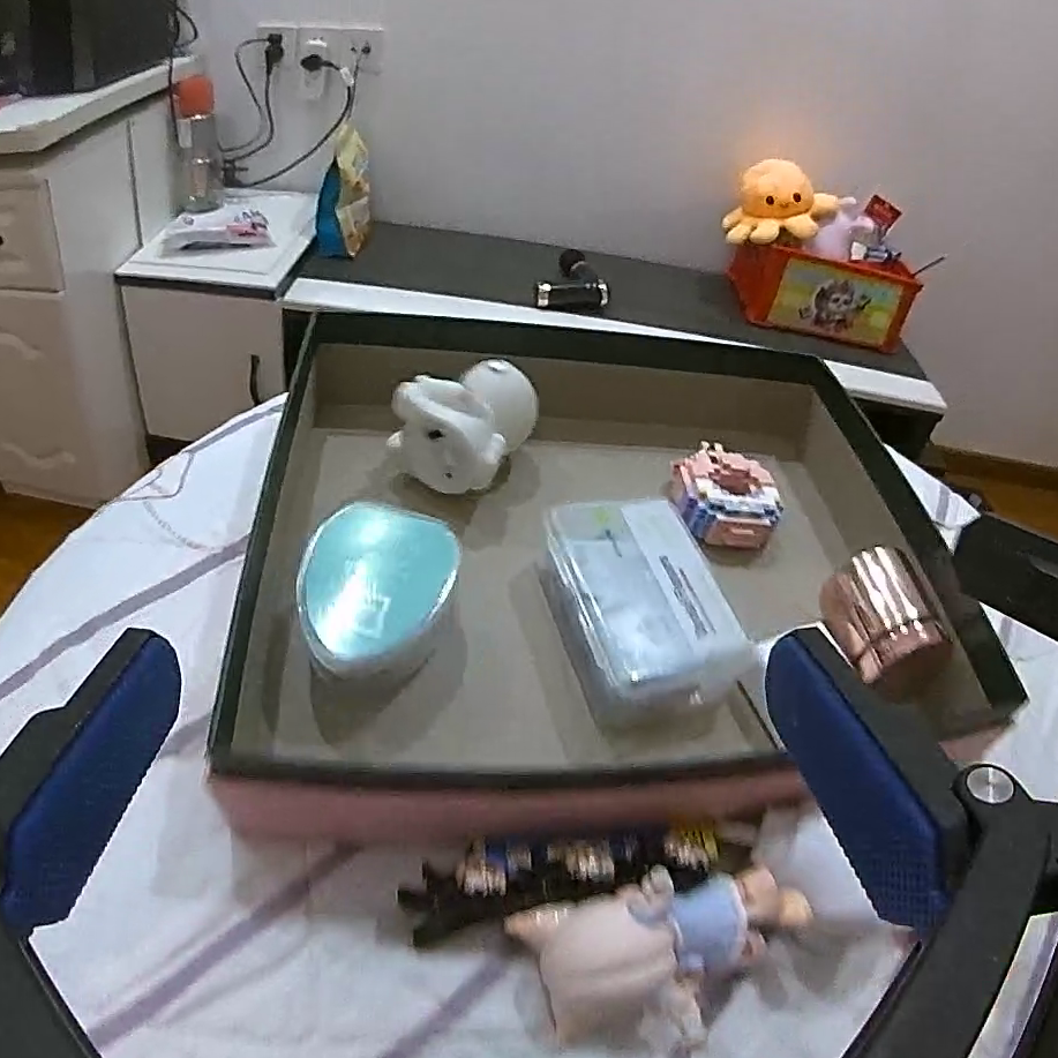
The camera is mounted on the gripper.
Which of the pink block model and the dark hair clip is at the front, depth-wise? The dark hair clip is closer.
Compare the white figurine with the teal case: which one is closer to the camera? The closer one is the teal case.
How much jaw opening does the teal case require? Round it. 0.05 m or so.
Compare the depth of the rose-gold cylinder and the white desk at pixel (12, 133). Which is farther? That would be the white desk.
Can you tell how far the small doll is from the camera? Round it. Estimated at 0.15 m.
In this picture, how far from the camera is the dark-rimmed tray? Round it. 0.34 m from the camera.
